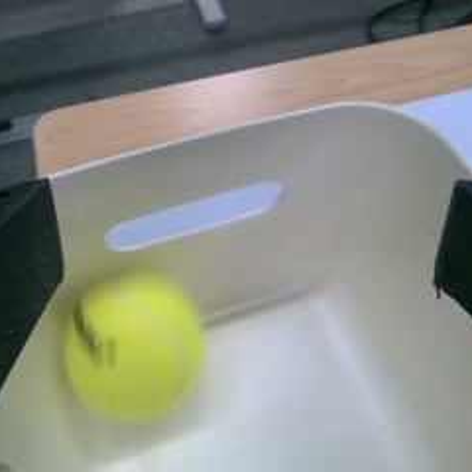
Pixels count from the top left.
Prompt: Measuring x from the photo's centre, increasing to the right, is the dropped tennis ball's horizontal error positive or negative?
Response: negative

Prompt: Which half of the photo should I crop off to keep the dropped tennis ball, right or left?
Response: right

